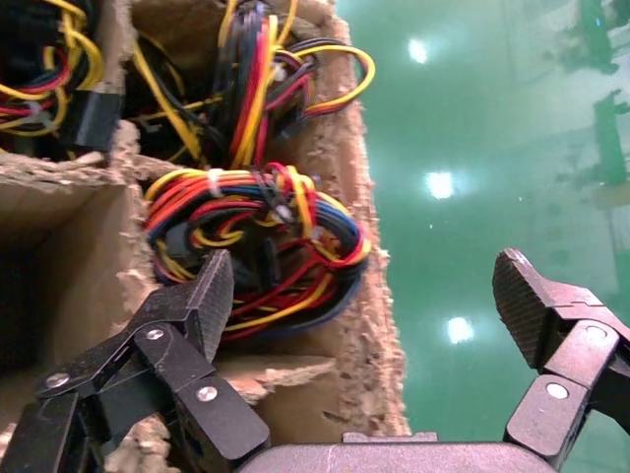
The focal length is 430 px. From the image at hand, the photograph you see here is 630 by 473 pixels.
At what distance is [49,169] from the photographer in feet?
0.46

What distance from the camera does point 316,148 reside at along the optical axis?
214 millimetres

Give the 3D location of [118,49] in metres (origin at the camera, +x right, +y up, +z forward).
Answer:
(-0.073, 0.070, 0.163)

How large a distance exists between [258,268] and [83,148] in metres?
0.09

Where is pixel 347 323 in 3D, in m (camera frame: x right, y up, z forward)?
(0.016, -0.042, 0.207)

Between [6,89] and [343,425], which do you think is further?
[343,425]

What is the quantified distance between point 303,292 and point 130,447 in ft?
0.30

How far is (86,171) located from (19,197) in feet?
0.08

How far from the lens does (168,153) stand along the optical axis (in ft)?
0.67

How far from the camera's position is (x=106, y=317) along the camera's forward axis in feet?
0.55

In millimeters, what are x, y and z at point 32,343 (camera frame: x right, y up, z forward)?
(-183, -69, 283)

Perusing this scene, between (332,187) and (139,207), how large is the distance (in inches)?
3.57

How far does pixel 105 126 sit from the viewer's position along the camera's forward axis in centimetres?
15.9

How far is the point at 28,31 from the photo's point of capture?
0.15 metres

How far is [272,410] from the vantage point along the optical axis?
0.24 m

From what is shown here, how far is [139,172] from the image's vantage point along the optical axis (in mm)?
160

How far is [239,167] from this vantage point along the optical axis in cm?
19.2

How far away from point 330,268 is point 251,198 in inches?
1.65

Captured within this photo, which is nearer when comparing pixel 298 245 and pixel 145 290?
pixel 145 290

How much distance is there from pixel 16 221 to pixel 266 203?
11.1 cm

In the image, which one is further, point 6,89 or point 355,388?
point 355,388
